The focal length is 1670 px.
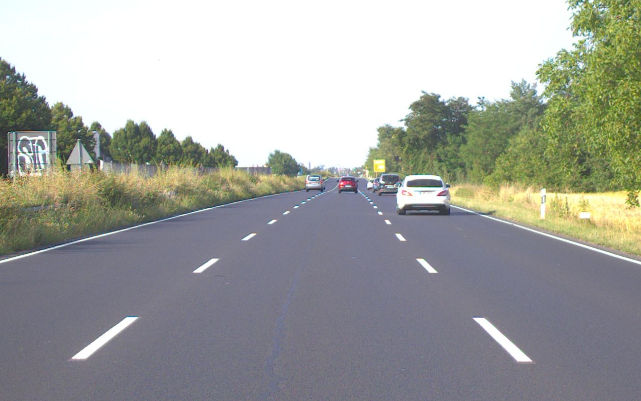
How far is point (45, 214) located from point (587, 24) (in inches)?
571

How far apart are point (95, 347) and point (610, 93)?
28.5 m

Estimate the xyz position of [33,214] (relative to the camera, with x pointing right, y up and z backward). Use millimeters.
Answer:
(-5956, -284, -34732)

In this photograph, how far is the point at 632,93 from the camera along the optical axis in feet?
132

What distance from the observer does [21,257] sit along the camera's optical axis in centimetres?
2835

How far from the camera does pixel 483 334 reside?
15.3 metres

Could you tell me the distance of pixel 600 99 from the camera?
133ft

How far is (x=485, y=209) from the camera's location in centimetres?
6433

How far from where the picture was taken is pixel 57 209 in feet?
132

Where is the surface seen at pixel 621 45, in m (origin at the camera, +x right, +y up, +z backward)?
(7.28, 3.73, -40.37)

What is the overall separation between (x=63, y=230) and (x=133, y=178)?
15.8 metres

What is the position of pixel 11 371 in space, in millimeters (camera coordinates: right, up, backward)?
(-2293, -1261, -12450)

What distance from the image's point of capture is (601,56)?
141ft

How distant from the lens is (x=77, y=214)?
40.8m

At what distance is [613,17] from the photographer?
42278mm

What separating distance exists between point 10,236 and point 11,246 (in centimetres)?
19
